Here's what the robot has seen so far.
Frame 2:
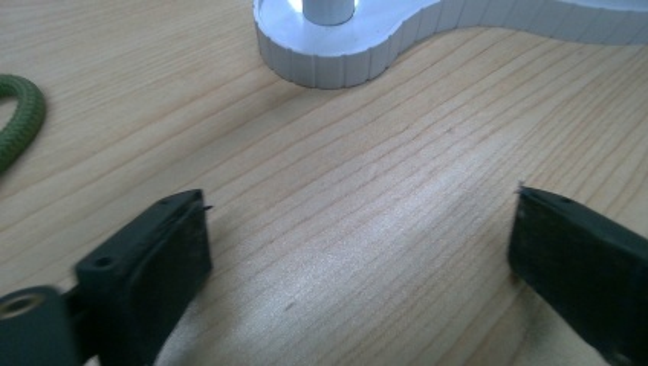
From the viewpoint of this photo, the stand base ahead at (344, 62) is 117 millimetres away.
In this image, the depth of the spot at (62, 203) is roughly 106 millimetres.
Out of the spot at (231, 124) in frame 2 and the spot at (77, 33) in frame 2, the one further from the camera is the spot at (77, 33) in frame 2.
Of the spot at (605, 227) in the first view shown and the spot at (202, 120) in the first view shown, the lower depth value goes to the spot at (605, 227) in the first view shown.
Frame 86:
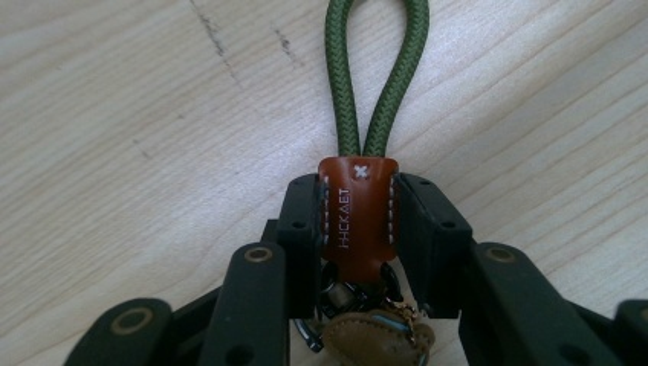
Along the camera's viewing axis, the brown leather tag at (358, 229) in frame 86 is 89 millimetres out.
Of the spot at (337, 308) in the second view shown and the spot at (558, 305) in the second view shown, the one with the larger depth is the spot at (337, 308) in the second view shown.
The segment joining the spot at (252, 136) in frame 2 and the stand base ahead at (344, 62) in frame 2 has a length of 42 millimetres.
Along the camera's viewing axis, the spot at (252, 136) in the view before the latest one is 117 millimetres out.
